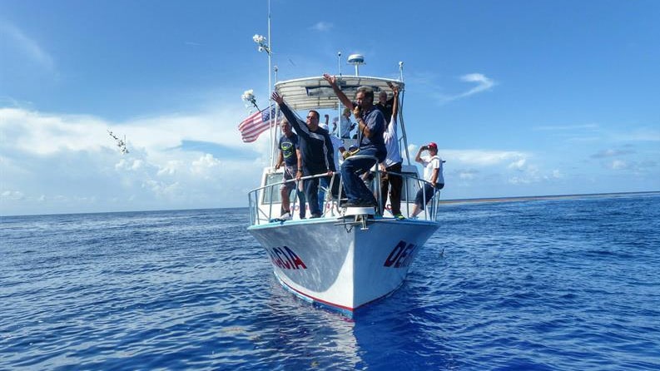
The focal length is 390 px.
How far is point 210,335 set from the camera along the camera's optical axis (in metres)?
7.91

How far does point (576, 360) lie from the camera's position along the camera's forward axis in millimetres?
6305

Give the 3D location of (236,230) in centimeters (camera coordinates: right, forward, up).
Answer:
(-938, 3969, -457)

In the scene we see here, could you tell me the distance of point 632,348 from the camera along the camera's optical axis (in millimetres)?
6758

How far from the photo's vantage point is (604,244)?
19422mm

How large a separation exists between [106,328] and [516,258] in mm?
15024

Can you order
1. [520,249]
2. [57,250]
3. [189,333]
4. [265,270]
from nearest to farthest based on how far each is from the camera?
[189,333], [265,270], [520,249], [57,250]

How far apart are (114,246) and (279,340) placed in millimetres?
24484

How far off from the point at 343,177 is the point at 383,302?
151 inches

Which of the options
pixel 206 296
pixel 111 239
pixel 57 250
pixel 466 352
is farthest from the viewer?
pixel 111 239

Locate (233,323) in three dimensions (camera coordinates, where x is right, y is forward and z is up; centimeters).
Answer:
(-214, 873, -305)

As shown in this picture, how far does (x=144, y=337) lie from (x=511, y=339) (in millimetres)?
7125

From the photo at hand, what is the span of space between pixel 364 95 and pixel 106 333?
24.0ft

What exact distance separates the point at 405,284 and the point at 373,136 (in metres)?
6.62

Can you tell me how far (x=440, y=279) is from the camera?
500 inches

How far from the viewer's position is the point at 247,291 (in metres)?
11.8

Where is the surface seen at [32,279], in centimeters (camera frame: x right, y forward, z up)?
(-1177, 1558, -373)

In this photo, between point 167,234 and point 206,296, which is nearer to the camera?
point 206,296

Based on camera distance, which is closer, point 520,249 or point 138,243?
point 520,249

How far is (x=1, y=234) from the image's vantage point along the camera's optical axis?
160 ft

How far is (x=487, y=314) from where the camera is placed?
28.9 ft

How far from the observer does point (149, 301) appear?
1103cm

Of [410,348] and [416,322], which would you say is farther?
[416,322]
